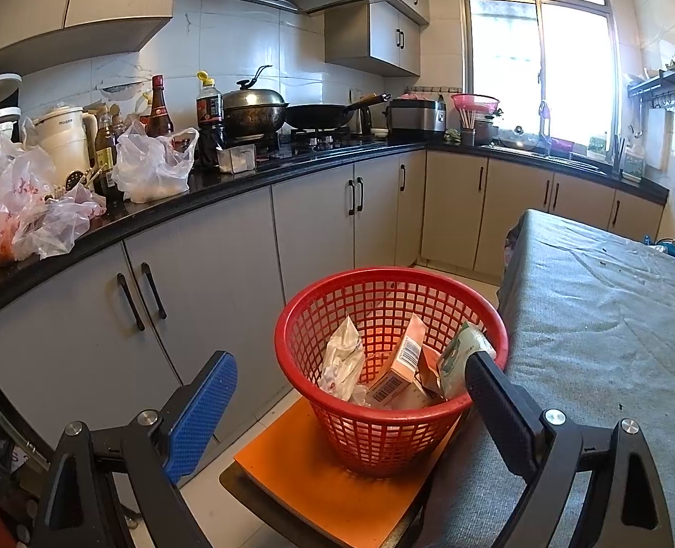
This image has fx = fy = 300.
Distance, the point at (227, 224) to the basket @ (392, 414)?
The distance separating the point at (227, 224) and the basket @ (392, 414) is roughly 57.8 cm.
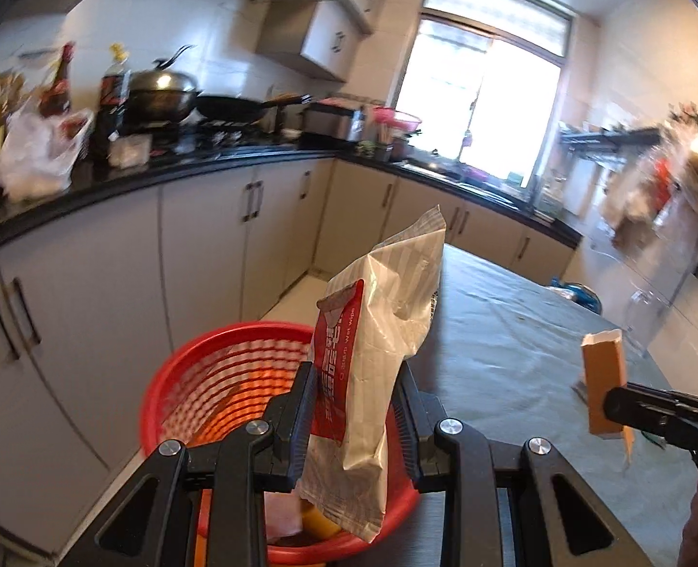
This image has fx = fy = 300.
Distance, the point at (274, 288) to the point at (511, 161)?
The distance separating the point at (274, 288) and the point at (511, 161) is roughly 176.9 cm.
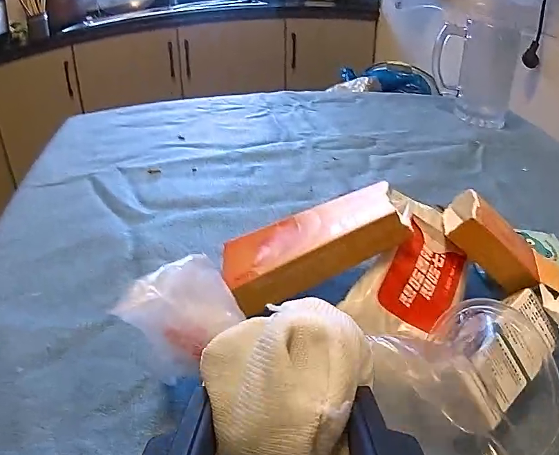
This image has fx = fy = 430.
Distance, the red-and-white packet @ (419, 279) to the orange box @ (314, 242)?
The distance separating the red-and-white packet @ (419, 279) and the orange box @ (314, 242) is roughly 5.9 cm.
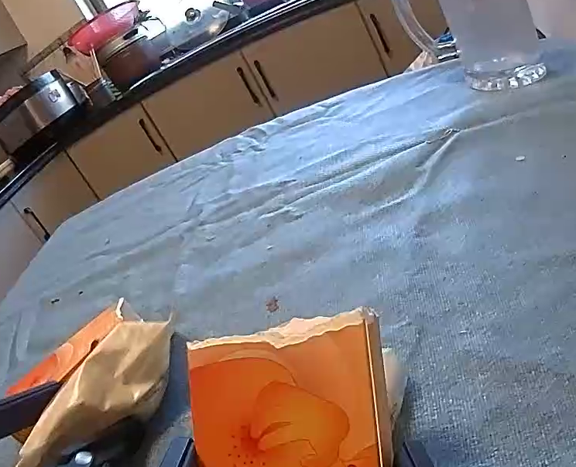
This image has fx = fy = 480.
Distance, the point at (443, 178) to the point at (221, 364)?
The distance separating the point at (443, 178) and the point at (221, 364) is roughly 21.7 cm.
